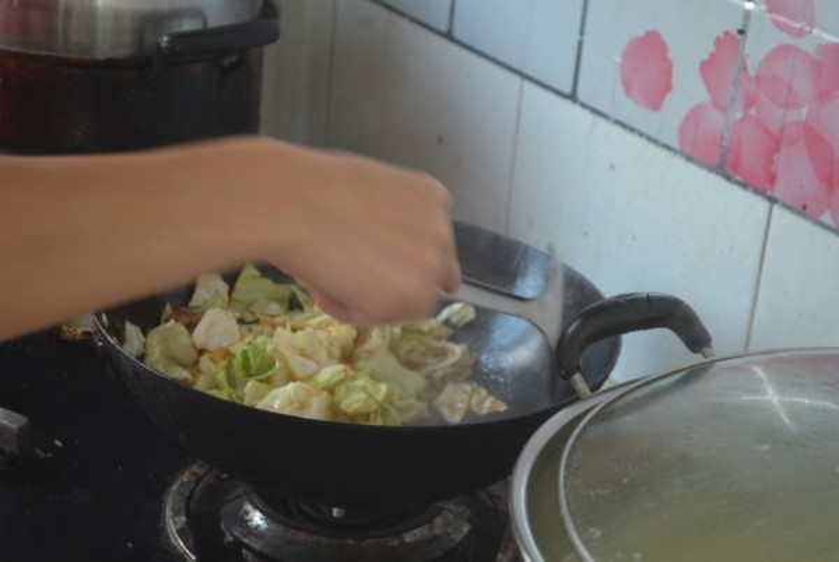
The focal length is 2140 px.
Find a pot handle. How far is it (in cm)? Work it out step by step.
Position in the image: (625, 323)
Edges: (557, 347), (694, 312)
Apparent size = sqrt((694 - 557)^2 + (347 - 312)^2) = 141 px
True size: about 9.0 cm
Depth = focal length * true size / apparent size = 2140 * 9.0 / 141 = 136.6 cm
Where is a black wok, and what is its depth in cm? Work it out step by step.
Position in the image: (364, 446)
Edges: (158, 425), (607, 375)
Apparent size = sqrt((607 - 158)^2 + (425 - 375)^2) = 452 px
True size: about 29.0 cm
Depth = focal length * true size / apparent size = 2140 * 29.0 / 452 = 137.3 cm
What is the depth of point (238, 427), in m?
1.354
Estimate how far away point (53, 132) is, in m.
1.723
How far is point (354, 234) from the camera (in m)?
1.084
